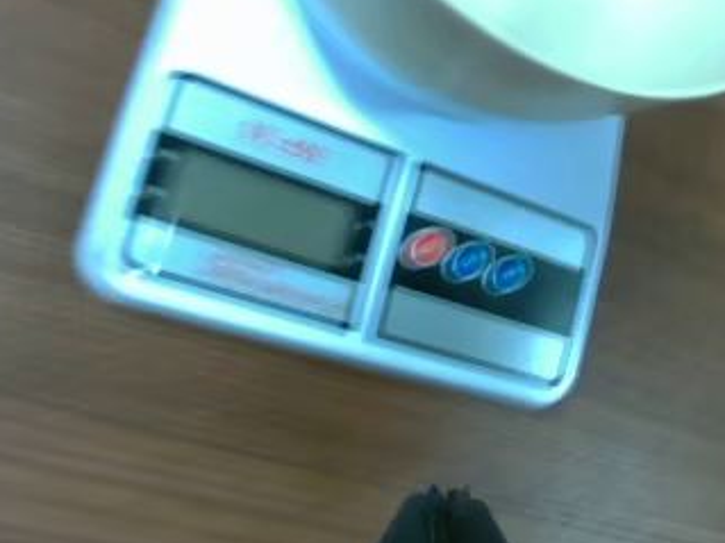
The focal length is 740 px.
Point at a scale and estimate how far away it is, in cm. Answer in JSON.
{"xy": [364, 226], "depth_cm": 21.7}
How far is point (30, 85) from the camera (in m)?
0.201
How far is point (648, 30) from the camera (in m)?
0.230
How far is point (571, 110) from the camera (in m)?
0.171
